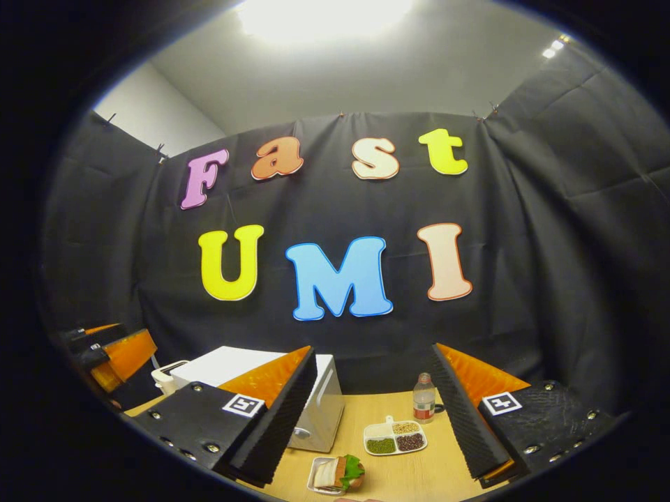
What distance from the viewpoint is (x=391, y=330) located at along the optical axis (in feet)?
2.25

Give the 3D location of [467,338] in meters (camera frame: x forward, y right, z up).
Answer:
(0.624, 0.454, -0.353)

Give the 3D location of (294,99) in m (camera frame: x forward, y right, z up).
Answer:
(1.650, -0.475, 1.647)

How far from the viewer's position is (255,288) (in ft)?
2.55

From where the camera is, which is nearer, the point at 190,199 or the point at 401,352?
the point at 401,352

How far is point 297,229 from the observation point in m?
0.80

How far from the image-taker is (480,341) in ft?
2.00

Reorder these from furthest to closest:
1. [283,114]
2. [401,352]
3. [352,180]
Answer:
[283,114], [352,180], [401,352]

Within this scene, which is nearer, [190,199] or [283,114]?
[190,199]

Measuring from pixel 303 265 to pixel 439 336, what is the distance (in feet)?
1.79

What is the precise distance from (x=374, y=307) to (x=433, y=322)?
21.4 centimetres

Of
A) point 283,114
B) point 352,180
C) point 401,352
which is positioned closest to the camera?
point 401,352

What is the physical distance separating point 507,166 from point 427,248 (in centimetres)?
57.4

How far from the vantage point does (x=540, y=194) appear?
525 millimetres

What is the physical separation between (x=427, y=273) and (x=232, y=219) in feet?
2.57

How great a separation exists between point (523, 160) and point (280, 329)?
1.19 metres

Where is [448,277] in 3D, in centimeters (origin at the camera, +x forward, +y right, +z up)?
(68.9, 38.5, -10.2)

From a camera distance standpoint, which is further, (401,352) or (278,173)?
(278,173)

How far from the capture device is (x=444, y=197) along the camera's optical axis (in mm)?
748

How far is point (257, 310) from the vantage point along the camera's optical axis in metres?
0.76

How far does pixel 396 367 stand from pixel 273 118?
8.297 feet

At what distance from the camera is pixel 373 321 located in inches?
27.66

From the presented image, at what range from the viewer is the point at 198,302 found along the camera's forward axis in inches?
31.02
